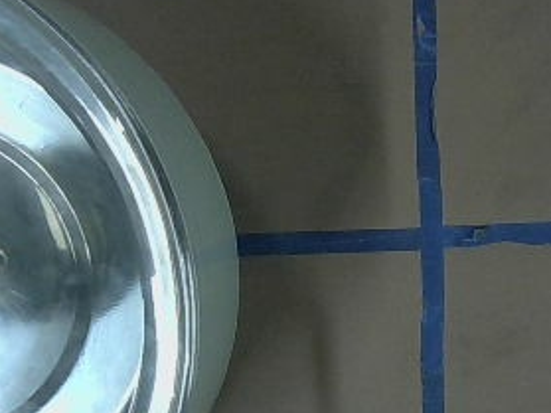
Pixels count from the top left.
- the spot at (230,285) depth: 35.3 centimetres
- true distance the spot at (230,285) to the spot at (224,394): 7.8 centimetres
- the spot at (6,336) observed depth: 36.1 centimetres
- camera-to-spot at (224,394) distance: 40.9 centimetres
- depth at the spot at (504,22): 39.4 centimetres
- real distance the spot at (364,36) to the spot at (334,247): 9.3 centimetres
- depth reading for the spot at (334,344): 40.5 centimetres
- the spot at (334,247) depth value: 40.3 centimetres
